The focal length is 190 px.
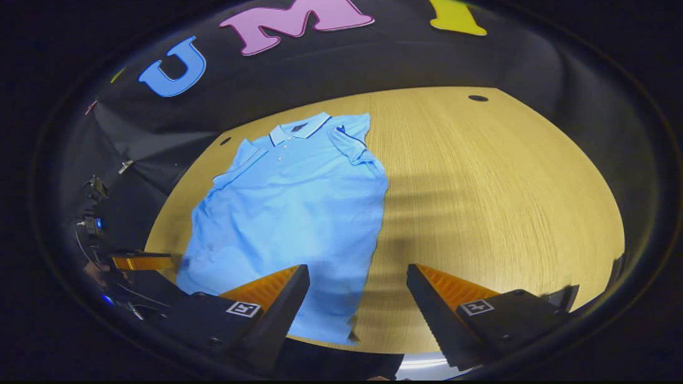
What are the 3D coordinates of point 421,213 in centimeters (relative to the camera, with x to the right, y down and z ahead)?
(9.6, 2.9, 21.4)

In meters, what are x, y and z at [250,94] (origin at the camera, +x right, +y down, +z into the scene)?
(-0.350, -0.419, 0.544)

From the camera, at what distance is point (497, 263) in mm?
136

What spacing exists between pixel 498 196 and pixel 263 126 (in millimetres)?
694

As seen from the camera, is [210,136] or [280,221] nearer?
[280,221]

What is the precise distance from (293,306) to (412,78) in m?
0.682

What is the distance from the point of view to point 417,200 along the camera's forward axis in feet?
0.747

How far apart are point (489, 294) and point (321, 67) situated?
666 millimetres

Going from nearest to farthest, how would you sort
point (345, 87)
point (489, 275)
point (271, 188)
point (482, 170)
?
1. point (489, 275)
2. point (482, 170)
3. point (271, 188)
4. point (345, 87)

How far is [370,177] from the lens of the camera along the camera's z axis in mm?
278

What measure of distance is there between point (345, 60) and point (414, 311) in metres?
0.661

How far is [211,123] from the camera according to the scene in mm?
611

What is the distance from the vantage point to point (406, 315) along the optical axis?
0.139m

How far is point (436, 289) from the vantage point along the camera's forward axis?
87 millimetres

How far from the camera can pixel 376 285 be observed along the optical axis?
6.81 inches

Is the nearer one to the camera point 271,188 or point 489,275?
point 489,275

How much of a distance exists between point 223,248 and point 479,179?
1.390 ft

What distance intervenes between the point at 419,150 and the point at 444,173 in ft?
0.233

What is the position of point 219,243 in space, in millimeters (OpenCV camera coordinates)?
(-221, 99, 269)

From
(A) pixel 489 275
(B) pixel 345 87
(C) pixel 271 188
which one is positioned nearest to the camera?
(A) pixel 489 275

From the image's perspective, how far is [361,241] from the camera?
0.213m

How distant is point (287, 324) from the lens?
3.09 inches
